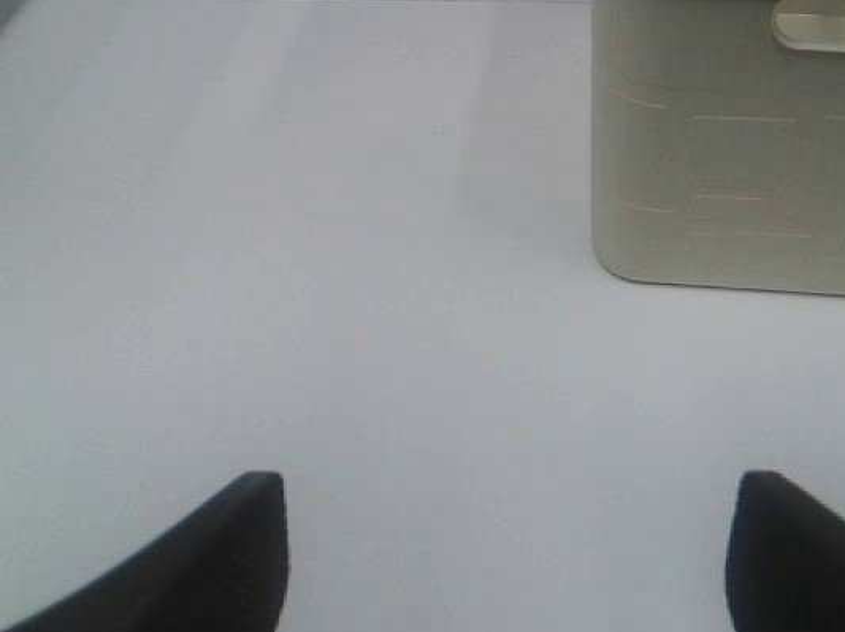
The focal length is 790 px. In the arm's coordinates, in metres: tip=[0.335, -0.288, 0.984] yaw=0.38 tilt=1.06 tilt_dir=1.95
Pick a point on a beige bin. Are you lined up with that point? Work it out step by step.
Beige bin: at (801, 137)
Going straight down, the gripper lands: below the picture
Error right in the picture ≈ 0.145 m
Error up in the picture ≈ 0.255 m
Picture right, in the arm's axes = (cos(yaw), sin(yaw)) = (cos(0.38), sin(0.38)) = (0.929, 0.371)
Picture up, in the arm's axes = (-sin(yaw), cos(yaw)) = (-0.371, 0.929)
Move = error right × picture right + error up × picture up = 0.145 × (0.929, 0.371) + 0.255 × (-0.371, 0.929) = (0.040, 0.291) m
Goal = tip + move = (0.335, -0.288) + (0.040, 0.291) = (0.375, 0.003) m
Distance to move = √(0.040² + 0.291²) = 0.294 m
Lined up (within 0.02 m)? 0.294 ≥ 0.02, so no
